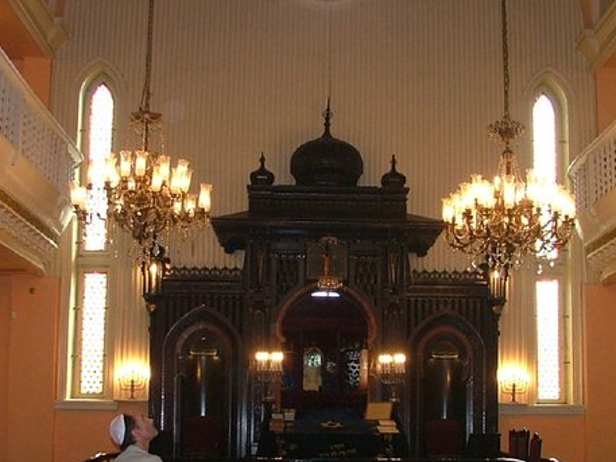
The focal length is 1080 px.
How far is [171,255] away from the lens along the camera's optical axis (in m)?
19.7

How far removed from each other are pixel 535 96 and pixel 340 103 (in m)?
3.70

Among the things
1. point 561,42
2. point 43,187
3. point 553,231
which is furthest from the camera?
point 561,42

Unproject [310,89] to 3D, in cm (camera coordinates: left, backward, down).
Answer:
(-5, -2026, -263)

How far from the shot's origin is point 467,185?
548 inches

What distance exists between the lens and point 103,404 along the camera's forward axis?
19.0 meters

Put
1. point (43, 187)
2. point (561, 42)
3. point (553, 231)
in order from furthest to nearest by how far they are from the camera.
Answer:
point (561, 42) → point (43, 187) → point (553, 231)

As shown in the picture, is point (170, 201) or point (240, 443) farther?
point (240, 443)

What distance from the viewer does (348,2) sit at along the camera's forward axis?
20623 millimetres

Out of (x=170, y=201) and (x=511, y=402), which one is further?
(x=511, y=402)

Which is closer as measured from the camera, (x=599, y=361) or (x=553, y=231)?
(x=553, y=231)

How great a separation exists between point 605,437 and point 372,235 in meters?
5.48

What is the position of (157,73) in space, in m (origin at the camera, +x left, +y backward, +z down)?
(2.80, -20.24, -2.92)

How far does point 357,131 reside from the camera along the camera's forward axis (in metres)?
20.2

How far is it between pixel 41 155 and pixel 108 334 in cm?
383

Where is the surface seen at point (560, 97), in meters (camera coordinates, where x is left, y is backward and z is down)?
(-4.76, -20.47, -2.52)

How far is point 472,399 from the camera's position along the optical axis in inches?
724

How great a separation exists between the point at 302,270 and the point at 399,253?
1687mm

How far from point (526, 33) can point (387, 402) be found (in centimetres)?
764

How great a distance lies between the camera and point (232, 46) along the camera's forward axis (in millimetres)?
20338

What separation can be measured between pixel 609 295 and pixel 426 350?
350 centimetres

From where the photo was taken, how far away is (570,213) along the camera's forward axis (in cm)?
1340

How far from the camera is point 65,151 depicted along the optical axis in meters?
18.6
